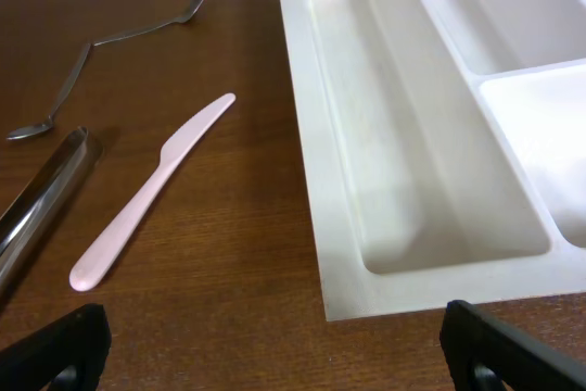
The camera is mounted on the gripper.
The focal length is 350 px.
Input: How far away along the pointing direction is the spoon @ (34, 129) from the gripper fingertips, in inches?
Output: 8.6 inches along the approach axis.
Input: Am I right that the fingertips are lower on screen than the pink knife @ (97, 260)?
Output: Yes.
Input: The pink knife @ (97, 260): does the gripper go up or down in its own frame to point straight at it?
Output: Move the gripper down.
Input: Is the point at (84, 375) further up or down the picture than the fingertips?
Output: The point at (84, 375) is further down in the picture.
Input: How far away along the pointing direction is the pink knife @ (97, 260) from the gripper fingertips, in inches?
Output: 4.2 inches along the approach axis.
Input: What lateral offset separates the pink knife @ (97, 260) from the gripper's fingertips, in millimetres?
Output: From here, 112 millimetres to the left.
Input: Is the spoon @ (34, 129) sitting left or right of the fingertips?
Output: I'm going with left.
